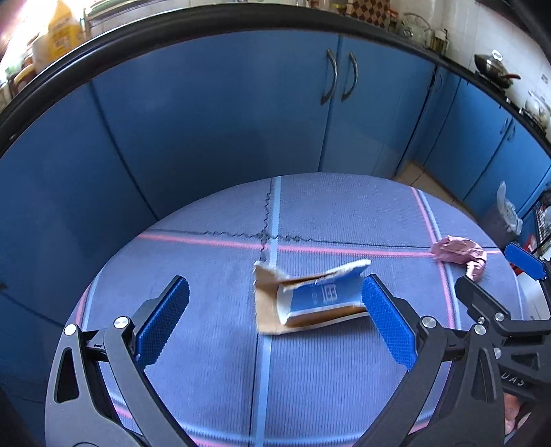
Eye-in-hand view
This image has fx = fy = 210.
What's the depth of the surface at 255,161 in this frame? Answer: Roughly 35.4 cm.
What's the z-distance of the surface at 372,342 from the camera? Answer: Roughly 12.3 cm.
How far does the surface at 255,161 sit from the surface at 345,239? Answer: Roughly 23.5 cm.
Quick one: the surface at 345,239 or the surface at 331,113, which is farther out from the camera? Answer: The surface at 331,113.
Tell me the distance from the viewpoint to the surface at 383,222. Answer: Roughly 18.3 cm.
